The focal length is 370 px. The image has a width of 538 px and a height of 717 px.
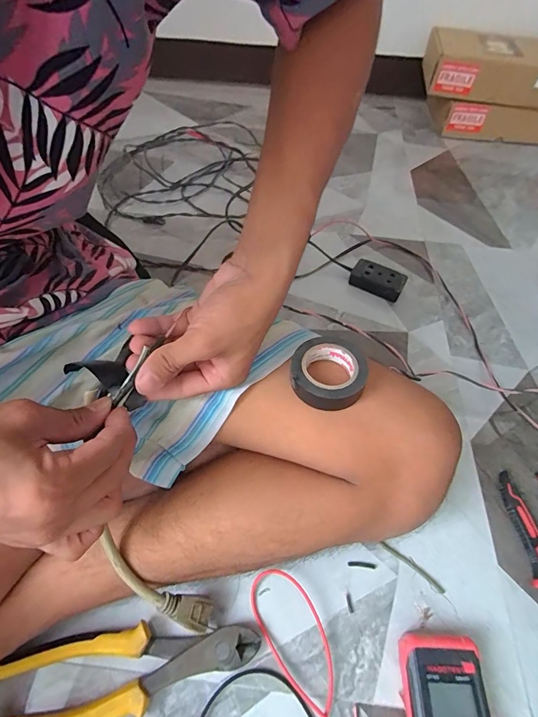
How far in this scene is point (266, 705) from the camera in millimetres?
287

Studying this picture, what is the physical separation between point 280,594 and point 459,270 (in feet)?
1.749

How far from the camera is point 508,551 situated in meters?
0.357

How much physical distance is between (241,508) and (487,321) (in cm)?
46.7

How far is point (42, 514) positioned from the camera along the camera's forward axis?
0.601ft

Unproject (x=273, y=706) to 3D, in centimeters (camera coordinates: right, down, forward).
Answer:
(0.4, 27.1, 28.7)

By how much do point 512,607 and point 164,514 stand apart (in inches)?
12.71

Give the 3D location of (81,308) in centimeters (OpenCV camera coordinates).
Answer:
(-16.4, -4.4, 32.1)

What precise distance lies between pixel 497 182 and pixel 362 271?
493 mm

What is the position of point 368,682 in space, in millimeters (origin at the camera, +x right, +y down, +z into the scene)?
(81, 263, 298)

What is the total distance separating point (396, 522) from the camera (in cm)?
28.8

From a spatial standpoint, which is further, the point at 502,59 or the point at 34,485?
the point at 502,59

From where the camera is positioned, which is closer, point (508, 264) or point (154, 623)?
point (154, 623)

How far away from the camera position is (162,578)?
279 millimetres

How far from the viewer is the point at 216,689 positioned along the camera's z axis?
0.290 m

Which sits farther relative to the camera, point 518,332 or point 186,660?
point 518,332

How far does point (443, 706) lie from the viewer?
0.895ft

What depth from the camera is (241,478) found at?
0.944 ft

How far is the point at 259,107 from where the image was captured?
89.4cm

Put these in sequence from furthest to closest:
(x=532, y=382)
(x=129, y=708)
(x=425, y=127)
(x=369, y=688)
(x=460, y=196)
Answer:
(x=425, y=127) > (x=460, y=196) > (x=532, y=382) > (x=369, y=688) > (x=129, y=708)

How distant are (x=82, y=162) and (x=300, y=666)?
0.411 m

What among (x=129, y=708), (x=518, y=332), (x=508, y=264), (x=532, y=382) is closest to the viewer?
(x=129, y=708)

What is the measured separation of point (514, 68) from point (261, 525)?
997mm
